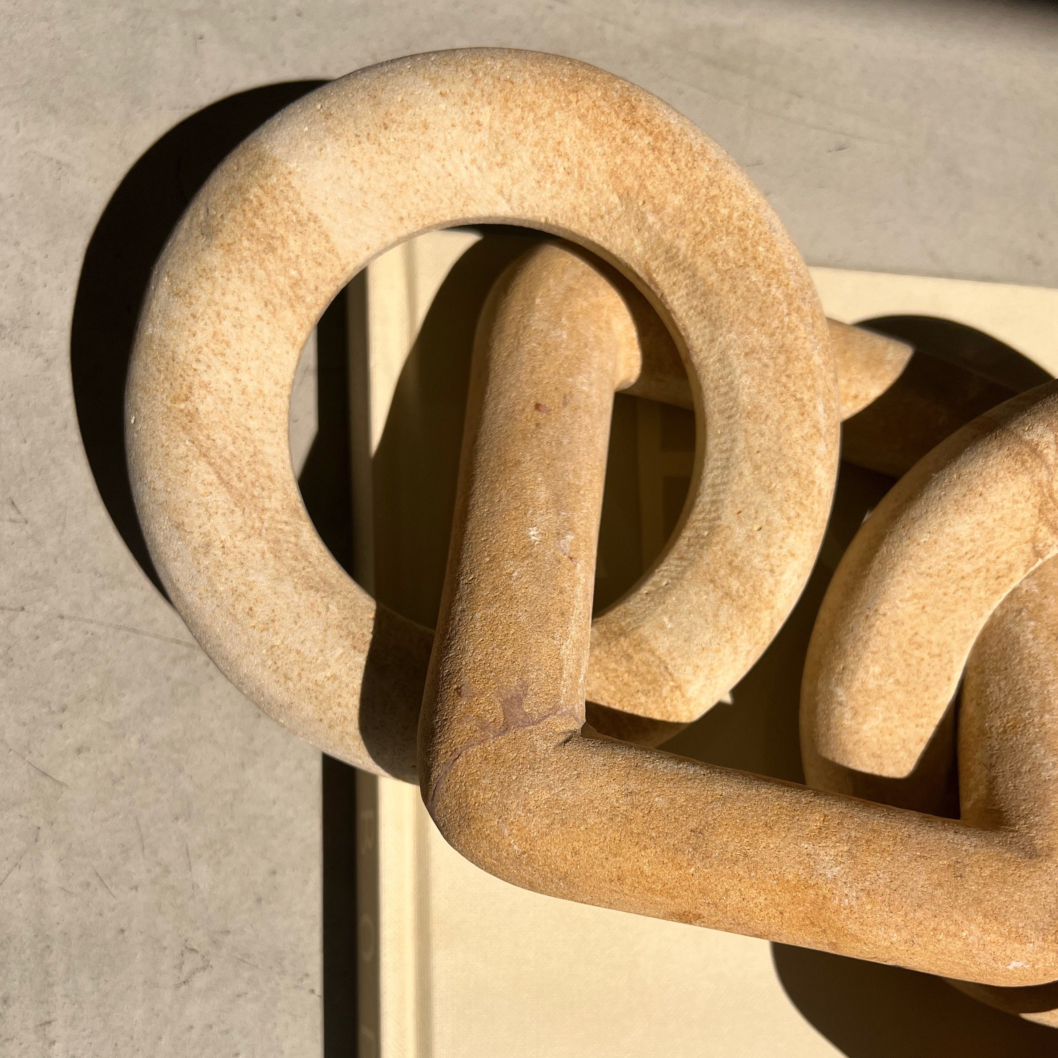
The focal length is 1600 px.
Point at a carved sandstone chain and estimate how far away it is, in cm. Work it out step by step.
Position in the image: (380, 202)
Edges: (131, 440), (819, 313)
Apparent size = √((819 - 131)² + (440 - 313)²) = 700 px
Actual size ≈ 10.5 cm
Depth = focal length × actual size / apparent size = 1600 × 10.5 / 700 = 24.0 cm
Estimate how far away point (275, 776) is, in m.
0.265
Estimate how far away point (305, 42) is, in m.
0.289
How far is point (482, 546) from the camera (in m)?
0.230
